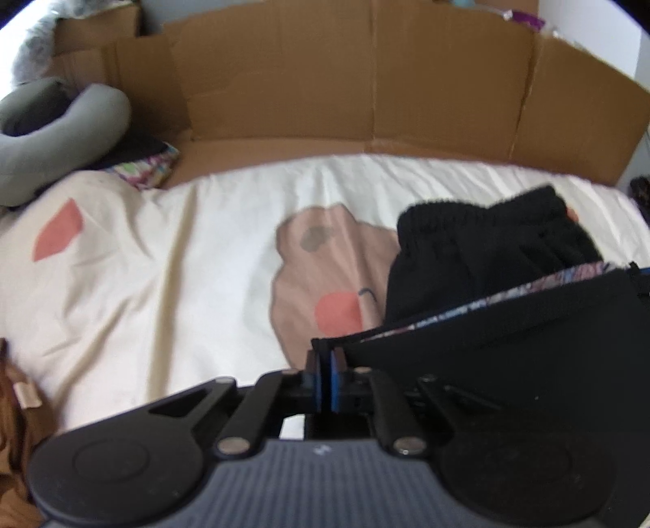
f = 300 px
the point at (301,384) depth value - 10.4 centimetres.
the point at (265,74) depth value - 33.4 centimetres.
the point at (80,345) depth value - 18.2 centimetres.
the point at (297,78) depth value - 33.9 centimetres.
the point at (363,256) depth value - 22.9 centimetres.
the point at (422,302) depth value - 17.1 centimetres.
